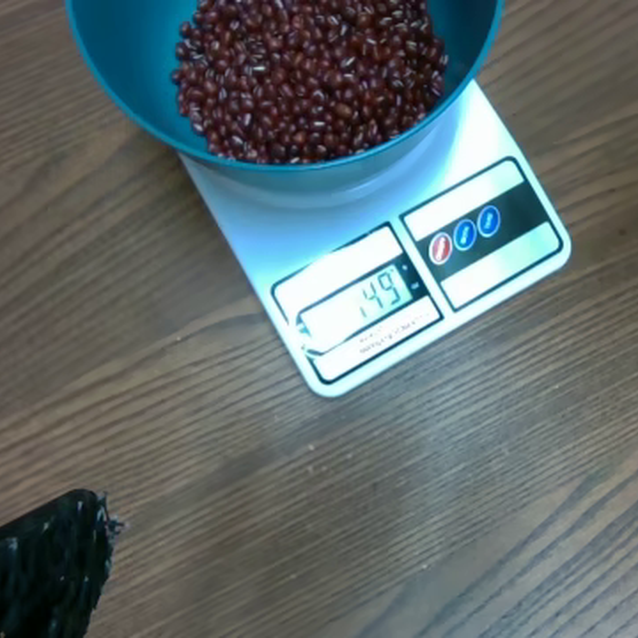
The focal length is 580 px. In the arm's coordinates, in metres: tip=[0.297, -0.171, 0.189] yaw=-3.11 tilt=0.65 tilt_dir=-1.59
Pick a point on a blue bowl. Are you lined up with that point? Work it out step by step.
Blue bowl: pixel (119, 75)
Spot straight below the gripper: (371, 464)
Offset right in the picture ≈ -0.104 m
Offset up in the picture ≈ 0.152 m
Picture right, in the arm's axes = (cos(yaw), sin(yaw)) = (cos(-3.11), sin(-3.11)) = (-1.000, -0.032)
Picture up, in the arm's axes = (-sin(yaw), cos(yaw)) = (0.032, -1.000)
Move = offset right × picture right + offset up × picture up = -0.104 × (-1.000, -0.032) + 0.152 × (0.032, -1.000) = (0.109, -0.149) m
Goal = tip + move = (0.297, -0.171) + (0.109, -0.149) = (0.406, -0.320) m
Distance to move = √(0.109² + (-0.149)²) = 0.185 m
Lined up (within 0.02 m)? 0.185 ≥ 0.02, so no
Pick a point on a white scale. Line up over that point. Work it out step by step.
White scale: pixel (431, 266)
Spot straight below the gripper: (371, 464)
Offset right in the picture ≈ 0.028 m
Offset up in the picture ≈ 0.098 m
Picture right, in the arm's axes = (cos(yaw), sin(yaw)) = (cos(-3.11), sin(-3.11)) = (-1.000, -0.032)
Picture up, in the arm's axes = (-sin(yaw), cos(yaw)) = (0.032, -1.000)
Move = offset right × picture right + offset up × picture up = 0.028 × (-1.000, -0.032) + 0.098 × (0.032, -1.000) = (-0.025, -0.099) m
Goal = tip + move = (0.297, -0.171) + (-0.025, -0.099) = (0.272, -0.270) m
Distance to move = √((-0.025)² + (-0.099)²) = 0.102 m
Lined up before moving (within 0.02 m)? 0.102 ≥ 0.02, so no
